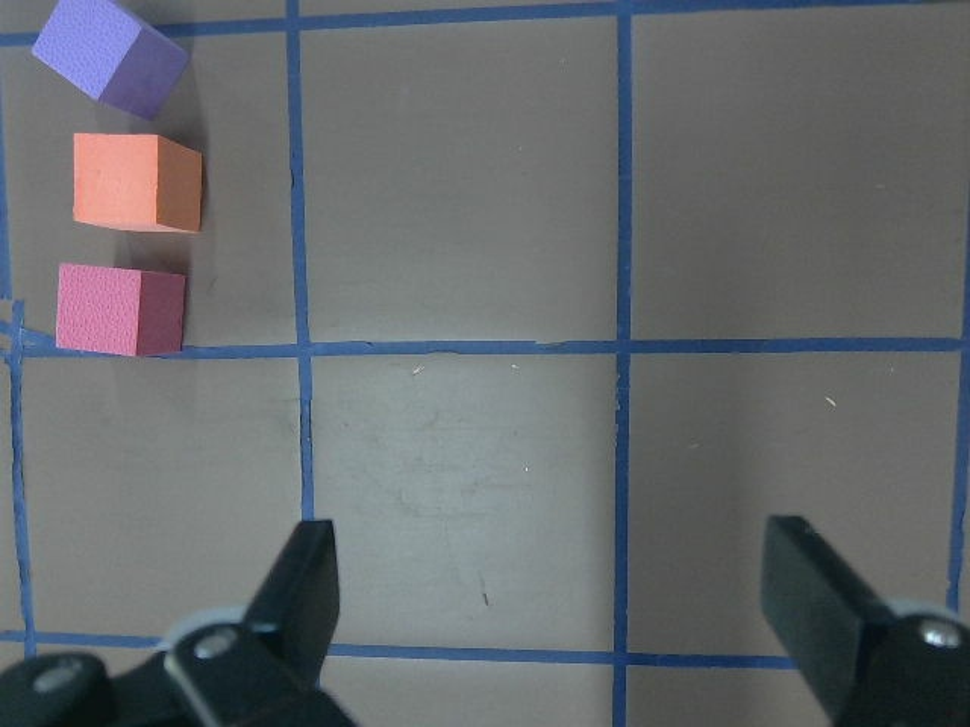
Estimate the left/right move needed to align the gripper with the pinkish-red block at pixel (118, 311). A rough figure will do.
It's 28 centimetres to the left.
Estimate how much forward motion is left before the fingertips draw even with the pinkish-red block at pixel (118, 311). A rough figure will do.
Around 33 centimetres forward.
